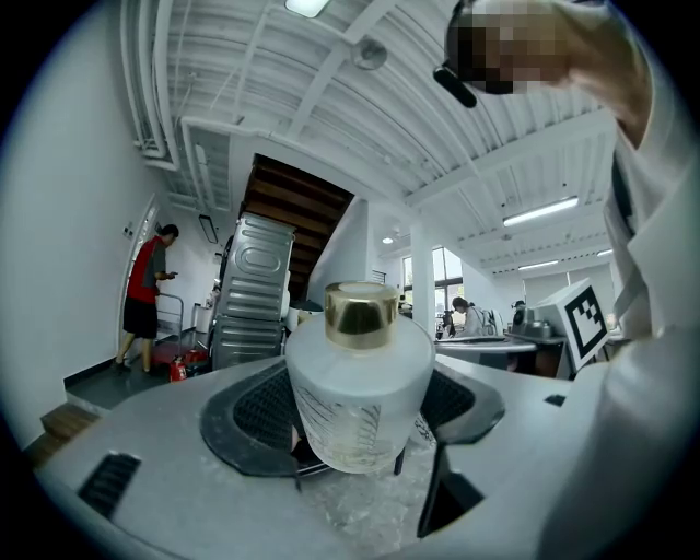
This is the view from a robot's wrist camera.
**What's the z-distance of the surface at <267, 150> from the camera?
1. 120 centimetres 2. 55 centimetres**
1.

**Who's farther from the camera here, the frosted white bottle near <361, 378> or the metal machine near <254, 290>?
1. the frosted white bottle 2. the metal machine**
2.

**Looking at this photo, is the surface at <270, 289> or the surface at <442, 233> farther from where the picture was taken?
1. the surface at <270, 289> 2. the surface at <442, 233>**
2.

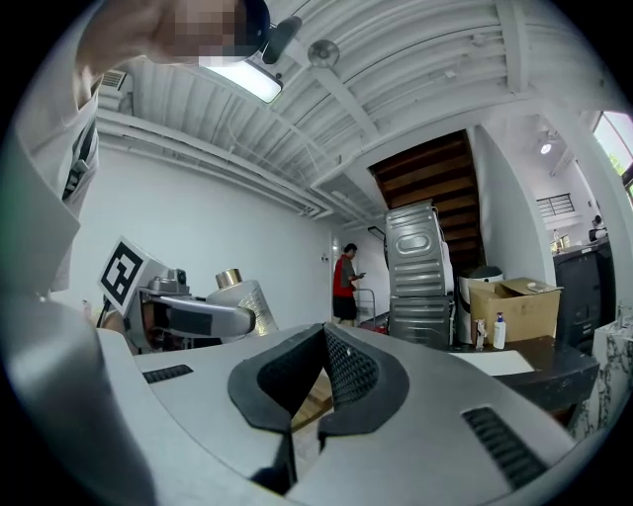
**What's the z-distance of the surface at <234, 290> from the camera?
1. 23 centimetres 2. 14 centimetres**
2.

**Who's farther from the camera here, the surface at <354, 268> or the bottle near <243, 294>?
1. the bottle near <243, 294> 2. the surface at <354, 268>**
2.

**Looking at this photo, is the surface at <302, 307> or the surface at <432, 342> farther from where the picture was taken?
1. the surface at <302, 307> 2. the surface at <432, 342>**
1.

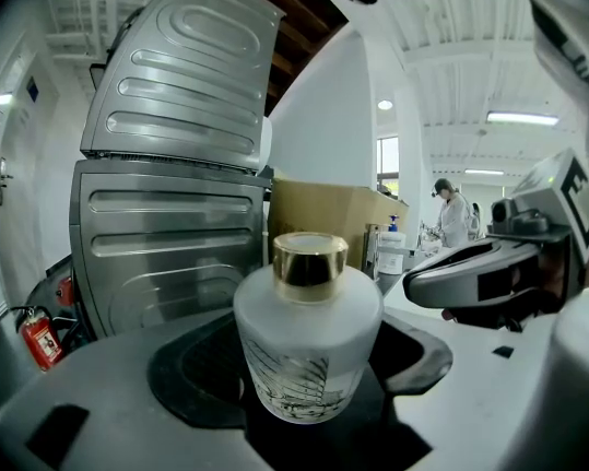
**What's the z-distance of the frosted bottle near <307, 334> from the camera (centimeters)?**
6 centimetres

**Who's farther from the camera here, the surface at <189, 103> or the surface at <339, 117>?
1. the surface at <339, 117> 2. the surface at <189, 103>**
1.

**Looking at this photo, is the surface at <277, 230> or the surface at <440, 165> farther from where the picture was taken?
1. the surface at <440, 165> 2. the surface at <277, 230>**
1.

